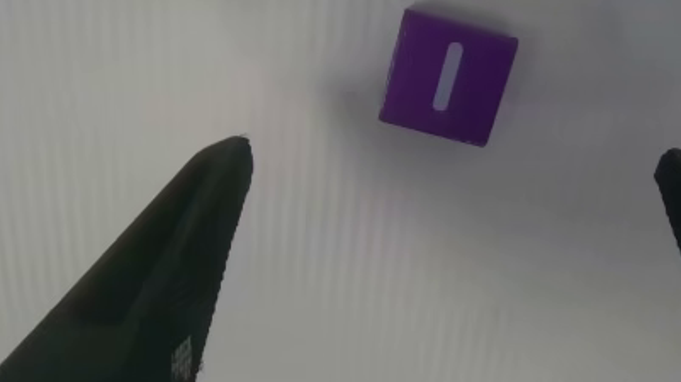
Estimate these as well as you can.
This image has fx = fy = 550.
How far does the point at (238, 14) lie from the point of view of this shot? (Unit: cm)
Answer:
~15.2 cm.
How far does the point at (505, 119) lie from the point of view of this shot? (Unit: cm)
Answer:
~15.0 cm.
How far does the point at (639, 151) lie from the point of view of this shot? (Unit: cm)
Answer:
~14.7 cm.
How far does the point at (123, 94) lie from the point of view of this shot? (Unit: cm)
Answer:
~16.5 cm.
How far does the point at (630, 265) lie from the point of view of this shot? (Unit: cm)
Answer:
~15.9 cm.
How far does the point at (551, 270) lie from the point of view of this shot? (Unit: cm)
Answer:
~16.3 cm.
